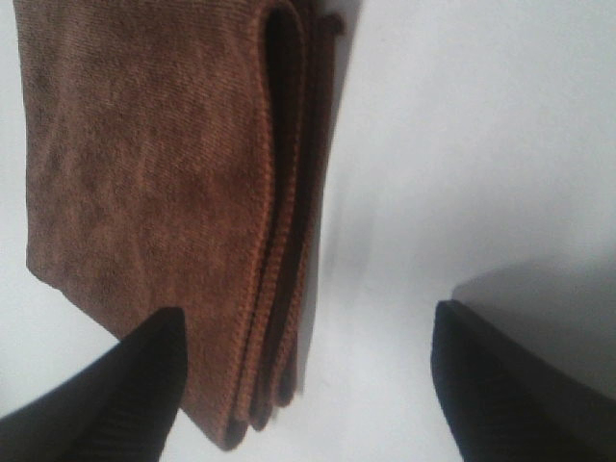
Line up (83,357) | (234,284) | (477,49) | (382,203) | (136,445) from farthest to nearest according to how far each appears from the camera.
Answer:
(83,357) → (234,284) → (382,203) → (477,49) → (136,445)

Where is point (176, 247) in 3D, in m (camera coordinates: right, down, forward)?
(-0.049, 0.013, 0.181)

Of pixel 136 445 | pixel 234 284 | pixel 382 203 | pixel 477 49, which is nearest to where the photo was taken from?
pixel 136 445

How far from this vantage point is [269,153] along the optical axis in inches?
5.47

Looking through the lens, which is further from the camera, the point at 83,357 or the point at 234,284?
the point at 83,357

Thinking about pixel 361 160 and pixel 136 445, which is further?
pixel 361 160

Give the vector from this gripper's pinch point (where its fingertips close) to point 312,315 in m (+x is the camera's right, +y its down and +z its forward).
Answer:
(0.001, 0.004, 0.047)

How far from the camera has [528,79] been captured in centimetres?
11.1

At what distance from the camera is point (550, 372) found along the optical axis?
3.38 inches

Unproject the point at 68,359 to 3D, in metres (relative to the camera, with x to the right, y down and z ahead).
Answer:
(-0.153, 0.093, 0.310)

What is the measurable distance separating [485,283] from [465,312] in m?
0.020

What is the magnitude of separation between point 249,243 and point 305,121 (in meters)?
0.042

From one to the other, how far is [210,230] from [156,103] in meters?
0.050

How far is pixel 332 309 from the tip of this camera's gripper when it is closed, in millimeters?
42

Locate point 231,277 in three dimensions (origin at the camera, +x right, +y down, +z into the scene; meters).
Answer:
(-0.026, 0.021, 0.163)

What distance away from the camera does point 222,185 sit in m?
0.157

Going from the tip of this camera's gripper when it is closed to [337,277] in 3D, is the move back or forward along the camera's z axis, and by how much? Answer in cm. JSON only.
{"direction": "forward", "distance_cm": 3.7}

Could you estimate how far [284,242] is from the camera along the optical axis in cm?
15.2

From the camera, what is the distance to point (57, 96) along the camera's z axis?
0.218 meters

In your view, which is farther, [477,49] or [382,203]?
[382,203]

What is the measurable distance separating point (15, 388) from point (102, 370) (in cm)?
37.9

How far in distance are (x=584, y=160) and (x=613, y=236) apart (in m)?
0.018

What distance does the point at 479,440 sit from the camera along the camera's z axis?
3.81 inches

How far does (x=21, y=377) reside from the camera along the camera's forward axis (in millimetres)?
374

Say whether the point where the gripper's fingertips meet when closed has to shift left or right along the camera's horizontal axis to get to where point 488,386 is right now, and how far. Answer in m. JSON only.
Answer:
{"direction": "right", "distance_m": 0.034}

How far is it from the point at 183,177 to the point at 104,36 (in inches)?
2.48

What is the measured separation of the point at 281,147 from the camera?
0.142 meters
